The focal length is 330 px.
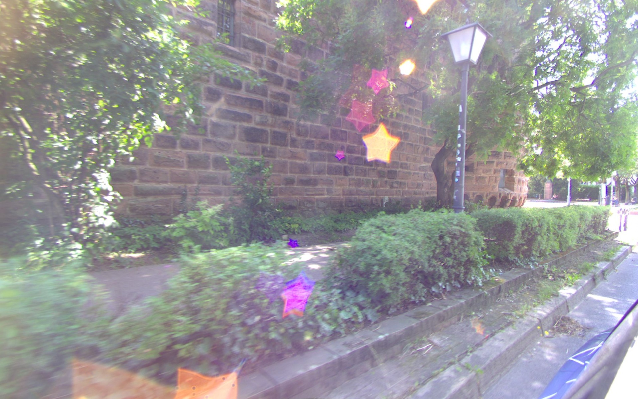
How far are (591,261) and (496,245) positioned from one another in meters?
3.05

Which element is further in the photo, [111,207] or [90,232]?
[111,207]

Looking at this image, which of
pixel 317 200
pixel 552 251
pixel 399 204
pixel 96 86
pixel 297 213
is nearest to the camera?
pixel 96 86

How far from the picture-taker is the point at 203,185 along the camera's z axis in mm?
8596

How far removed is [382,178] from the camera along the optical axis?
44.9 ft

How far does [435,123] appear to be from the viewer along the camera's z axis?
6526 mm

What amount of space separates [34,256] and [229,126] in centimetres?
538

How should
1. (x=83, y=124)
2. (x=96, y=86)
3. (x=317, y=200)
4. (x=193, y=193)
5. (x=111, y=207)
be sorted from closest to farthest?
(x=96, y=86)
(x=83, y=124)
(x=111, y=207)
(x=193, y=193)
(x=317, y=200)

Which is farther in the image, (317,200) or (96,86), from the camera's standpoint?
(317,200)

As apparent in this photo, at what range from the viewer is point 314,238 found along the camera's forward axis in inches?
322

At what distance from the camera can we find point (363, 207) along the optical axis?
1260 centimetres

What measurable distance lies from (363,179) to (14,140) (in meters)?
10.1

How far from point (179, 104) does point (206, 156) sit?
3.72 m

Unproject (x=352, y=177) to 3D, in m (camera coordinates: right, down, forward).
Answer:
(1.42, -0.67, 12.46)

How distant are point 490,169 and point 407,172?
5282mm

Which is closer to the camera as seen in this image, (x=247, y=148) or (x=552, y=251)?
(x=552, y=251)

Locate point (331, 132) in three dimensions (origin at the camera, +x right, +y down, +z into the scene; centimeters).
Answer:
(58, -214, 1157)

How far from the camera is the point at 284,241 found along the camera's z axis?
7.54 m

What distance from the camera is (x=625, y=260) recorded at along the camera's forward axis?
762 centimetres

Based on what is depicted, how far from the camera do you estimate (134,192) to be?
24.6 ft

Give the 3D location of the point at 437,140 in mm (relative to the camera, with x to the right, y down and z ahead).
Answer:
(2366, -1027, 6335)

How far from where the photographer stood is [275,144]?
1009 cm

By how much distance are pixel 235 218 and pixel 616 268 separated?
319 inches
